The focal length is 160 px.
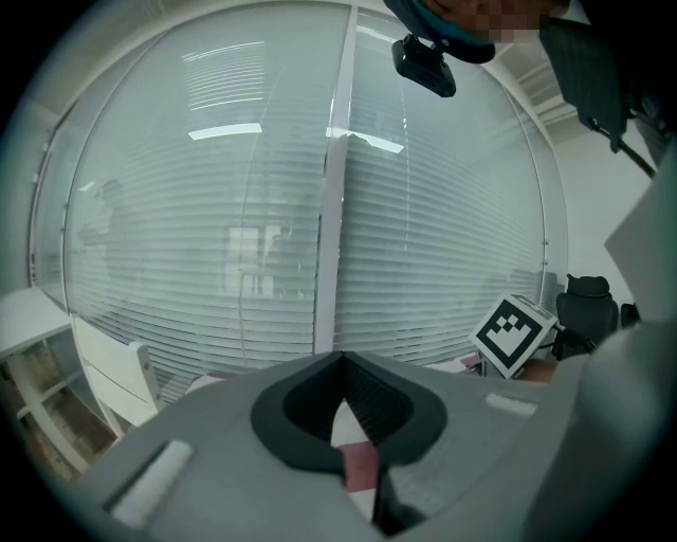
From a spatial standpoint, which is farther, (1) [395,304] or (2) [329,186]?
(1) [395,304]

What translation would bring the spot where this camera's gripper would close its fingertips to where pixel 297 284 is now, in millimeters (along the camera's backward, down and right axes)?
(-156, -31, -81)

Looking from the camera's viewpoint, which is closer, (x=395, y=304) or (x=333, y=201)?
(x=333, y=201)

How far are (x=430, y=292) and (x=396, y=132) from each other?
370 mm

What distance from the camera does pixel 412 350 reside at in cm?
32.9

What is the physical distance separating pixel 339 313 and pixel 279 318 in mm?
107

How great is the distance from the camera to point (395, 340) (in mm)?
319

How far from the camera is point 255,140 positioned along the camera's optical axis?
224 mm

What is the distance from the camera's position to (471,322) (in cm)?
36.5

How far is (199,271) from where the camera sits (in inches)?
8.96

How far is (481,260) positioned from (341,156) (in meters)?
0.440

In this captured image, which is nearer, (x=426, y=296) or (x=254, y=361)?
(x=254, y=361)

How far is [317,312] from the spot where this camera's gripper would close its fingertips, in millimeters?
162

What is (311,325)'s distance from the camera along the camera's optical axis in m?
0.276

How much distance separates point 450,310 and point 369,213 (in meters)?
0.305

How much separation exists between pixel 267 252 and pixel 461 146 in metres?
0.569

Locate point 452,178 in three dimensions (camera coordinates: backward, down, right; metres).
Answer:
(-0.315, -0.231, 0.279)

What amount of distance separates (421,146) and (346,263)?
1.088 feet

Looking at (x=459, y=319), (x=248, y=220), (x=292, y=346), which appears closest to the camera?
(x=248, y=220)

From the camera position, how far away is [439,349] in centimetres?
34.6

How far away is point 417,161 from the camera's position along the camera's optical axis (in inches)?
11.63

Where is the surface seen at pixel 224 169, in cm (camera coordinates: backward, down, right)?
(-22.0, -18.2, -20.7)

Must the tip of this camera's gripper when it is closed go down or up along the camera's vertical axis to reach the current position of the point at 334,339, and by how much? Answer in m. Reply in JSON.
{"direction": "down", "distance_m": 0.077}

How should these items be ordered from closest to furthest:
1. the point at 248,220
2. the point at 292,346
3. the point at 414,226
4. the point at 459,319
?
the point at 248,220 → the point at 292,346 → the point at 414,226 → the point at 459,319

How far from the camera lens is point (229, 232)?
235mm

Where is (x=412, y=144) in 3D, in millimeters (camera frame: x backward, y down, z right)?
(-290, -290, 164)

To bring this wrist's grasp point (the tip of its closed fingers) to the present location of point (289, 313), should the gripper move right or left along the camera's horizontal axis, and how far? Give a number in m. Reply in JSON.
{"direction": "left", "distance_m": 0.097}
